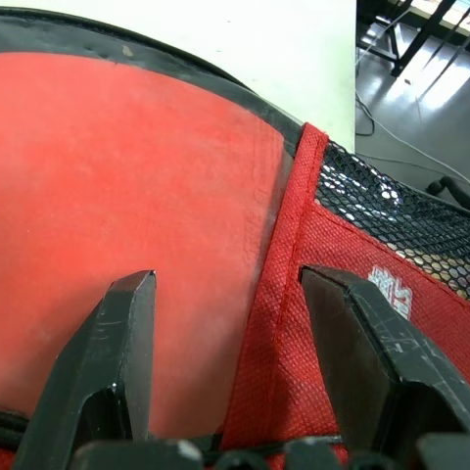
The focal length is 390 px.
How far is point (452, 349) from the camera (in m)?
0.130
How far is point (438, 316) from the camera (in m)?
0.133
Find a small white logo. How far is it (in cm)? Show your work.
Location: (398, 294)
Edge pixels: (372, 269), (410, 307)
Apparent span = sqrt((410 - 372)^2 + (307 - 269)^2) = 54 px
Physical span ≈ 1.7 cm
Depth = focal length * physical span / apparent span = 390 * 1.7 / 54 = 12.3 cm
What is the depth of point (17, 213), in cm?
11.3
